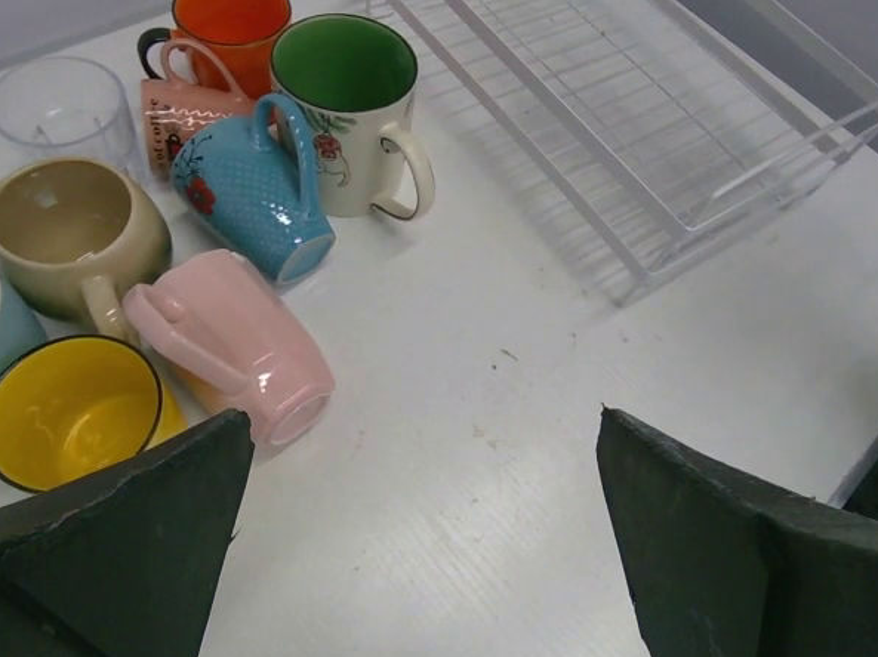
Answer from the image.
Operator: Between the beige mug @ (74, 233) and the blue mug @ (239, 179), which lies closer to the gripper fingers?
Robot: The blue mug.
Operator: Tell me the gap between the fingertips and the green-lined mug @ (347, 68).
Robot: Approx. 15.1 inches.
Operator: How far back from the lens is the pink mug @ (209, 314)?
Robot: Approx. 13.2 inches.
Operator: In the photo, does the pink mug @ (209, 314) appear to the left of the hand?
Robot: Yes.
